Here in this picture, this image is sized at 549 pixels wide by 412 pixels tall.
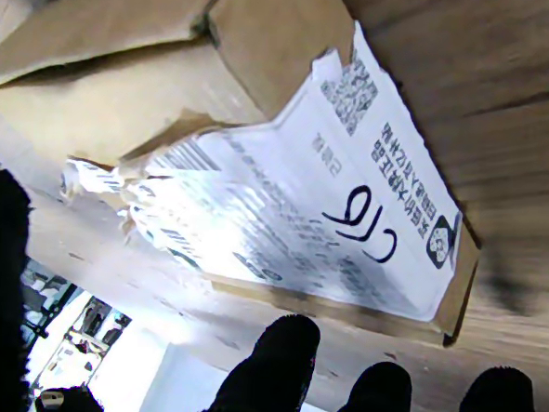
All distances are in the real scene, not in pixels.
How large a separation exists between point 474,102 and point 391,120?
19 millimetres

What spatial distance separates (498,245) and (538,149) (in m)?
0.048

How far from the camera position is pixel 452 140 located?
4.55 inches

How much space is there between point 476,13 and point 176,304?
505 mm

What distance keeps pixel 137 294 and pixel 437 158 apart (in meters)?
0.549

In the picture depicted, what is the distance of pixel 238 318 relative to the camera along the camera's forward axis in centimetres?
45.0

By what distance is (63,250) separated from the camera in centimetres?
60.7

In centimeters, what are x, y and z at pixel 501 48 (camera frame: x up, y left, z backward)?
(2.9, -4.2, -8.8)

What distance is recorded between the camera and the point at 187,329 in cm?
69.6

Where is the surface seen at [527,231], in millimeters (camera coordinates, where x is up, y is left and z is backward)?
(-7, -68, -130)

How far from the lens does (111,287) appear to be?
68.7cm

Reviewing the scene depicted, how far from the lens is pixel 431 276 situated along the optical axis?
11.0 centimetres

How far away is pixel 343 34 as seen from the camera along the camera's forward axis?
0.293ft

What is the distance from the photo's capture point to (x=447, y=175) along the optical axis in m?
0.127

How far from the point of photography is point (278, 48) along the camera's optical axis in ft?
0.245

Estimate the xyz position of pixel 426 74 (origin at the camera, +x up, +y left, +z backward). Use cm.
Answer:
(2.7, -3.2, -10.2)

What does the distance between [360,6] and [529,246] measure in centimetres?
8.4
